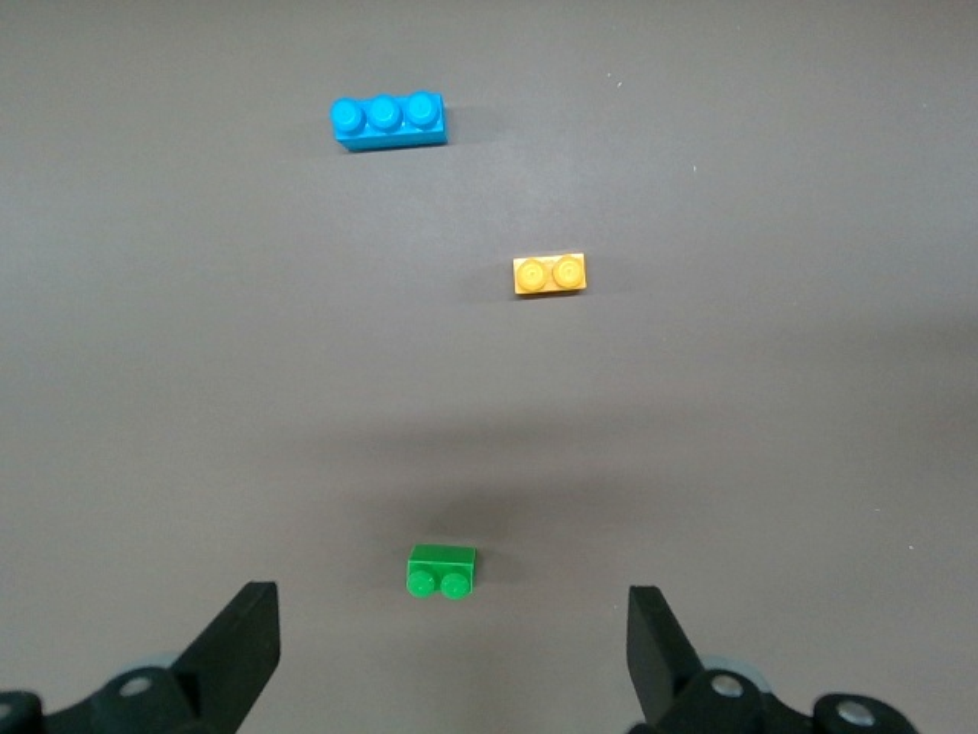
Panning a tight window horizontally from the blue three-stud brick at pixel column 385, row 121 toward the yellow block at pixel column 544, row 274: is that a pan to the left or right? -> right
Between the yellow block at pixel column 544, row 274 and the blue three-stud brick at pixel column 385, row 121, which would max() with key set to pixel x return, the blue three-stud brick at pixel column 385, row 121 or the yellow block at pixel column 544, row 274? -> the yellow block
